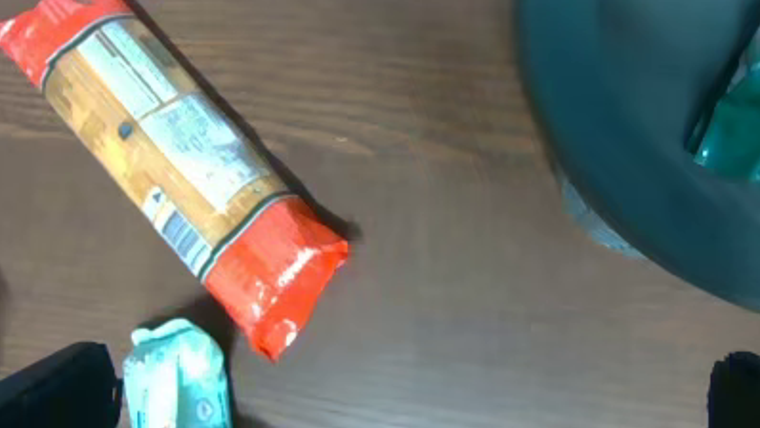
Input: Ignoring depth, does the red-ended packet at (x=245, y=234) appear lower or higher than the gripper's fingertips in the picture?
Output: The red-ended packet at (x=245, y=234) is higher in the picture.
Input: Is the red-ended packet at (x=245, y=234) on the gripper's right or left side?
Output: Left, judging by the image.
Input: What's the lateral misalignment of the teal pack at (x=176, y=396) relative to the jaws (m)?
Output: About 0.133 meters to the left.
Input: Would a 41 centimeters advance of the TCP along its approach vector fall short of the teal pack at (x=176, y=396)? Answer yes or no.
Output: no
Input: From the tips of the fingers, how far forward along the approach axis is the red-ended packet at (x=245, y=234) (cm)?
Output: Still 24.6 centimeters.
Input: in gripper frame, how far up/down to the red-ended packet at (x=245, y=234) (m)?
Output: You'd move 0.132 meters down.
